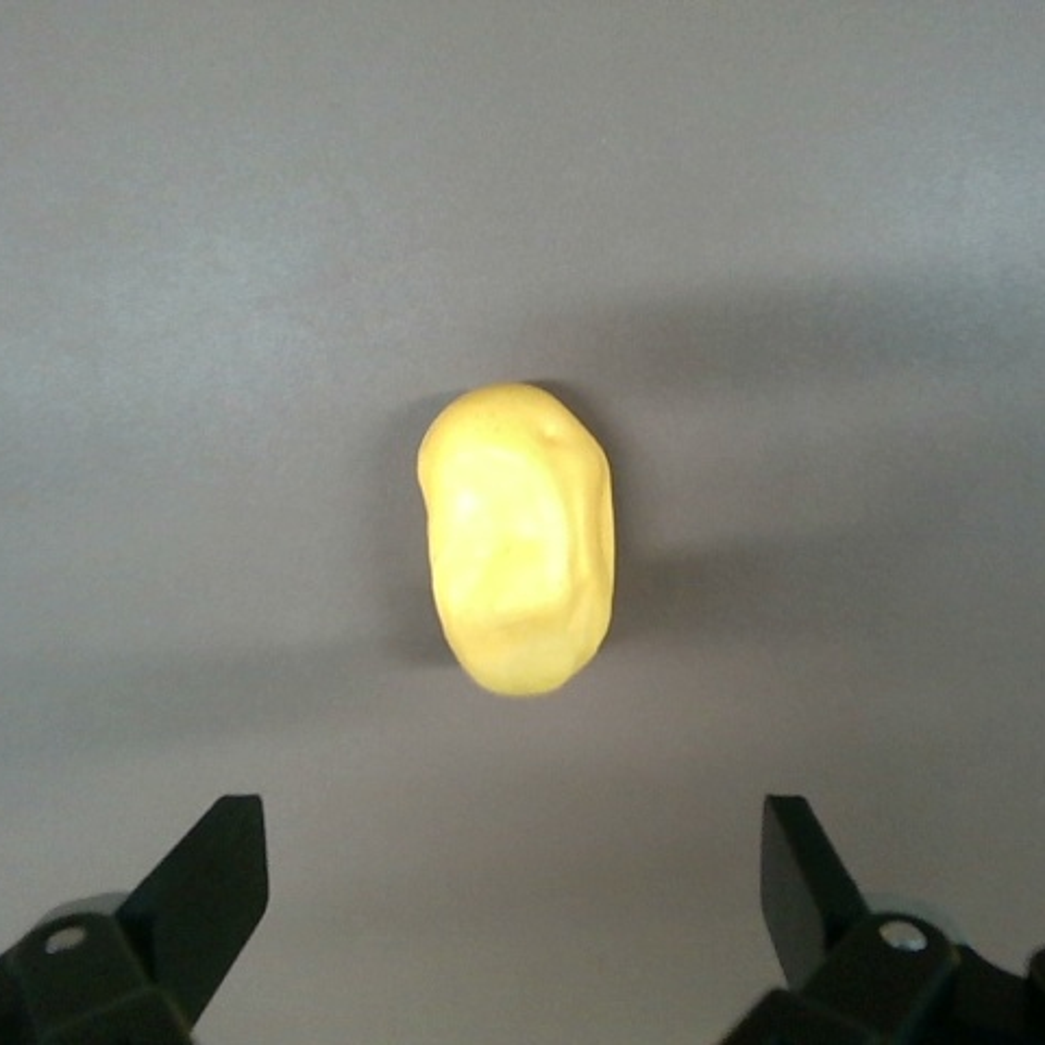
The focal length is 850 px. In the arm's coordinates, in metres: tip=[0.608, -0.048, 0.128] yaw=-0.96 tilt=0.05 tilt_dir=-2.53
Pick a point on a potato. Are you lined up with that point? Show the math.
Potato: pixel (514, 538)
Going straight down, the gripper lands at: (538, 662)
Error right in the picture ≈ -0.003 m
Error up in the picture ≈ 0.051 m
Picture right, in the arm's axes = (cos(yaw), sin(yaw)) = (cos(-0.96), sin(-0.96)) = (0.574, -0.819)
Picture up, in the arm's axes = (-sin(yaw), cos(yaw)) = (0.819, 0.574)
Move = error right × picture right + error up × picture up = -0.003 × (0.574, -0.819) + 0.051 × (0.819, 0.574) = (0.040, 0.032) m
Goal = tip + move = (0.608, -0.048) + (0.040, 0.032) = (0.648, -0.016) m
Distance to move = √(0.040² + 0.032²) = 0.051 m
Lined up (within 0.02 m)? 0.051 ≥ 0.02, so no
